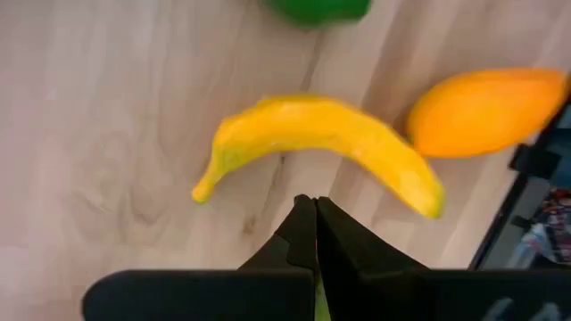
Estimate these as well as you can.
straight-line distance pixel (x=396, y=51) to the yellow-orange mango at pixel (x=485, y=111): 7 cm
the yellow banana at pixel (x=321, y=144) depth estimate: 17 cm
straight-line distance pixel (x=475, y=97) to the yellow banana at pixel (x=321, y=144): 10 cm
direct distance pixel (x=542, y=17)–pixel (x=61, y=151): 35 cm
the yellow-orange mango at pixel (x=485, y=111) z distance from camera: 18 cm
depth at pixel (x=141, y=257): 20 cm
pixel (x=542, y=17) depth from viewpoint: 23 cm
distance from camera to pixel (x=61, y=151): 16 cm
